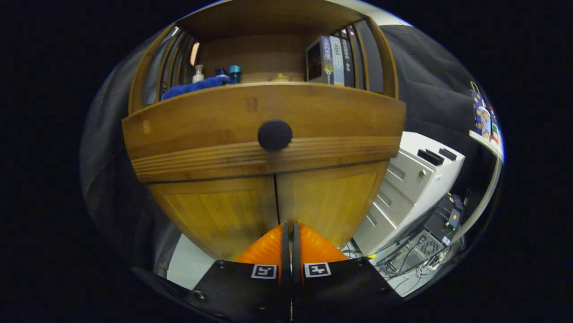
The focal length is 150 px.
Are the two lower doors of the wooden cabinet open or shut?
Shut
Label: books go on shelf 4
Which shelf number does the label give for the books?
The label says the books go on shelf 4.
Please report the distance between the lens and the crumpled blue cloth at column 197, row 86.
24.8 cm
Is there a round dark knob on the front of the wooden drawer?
Yes, there is
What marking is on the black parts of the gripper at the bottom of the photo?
Each side has a square black-and-white marker on it.
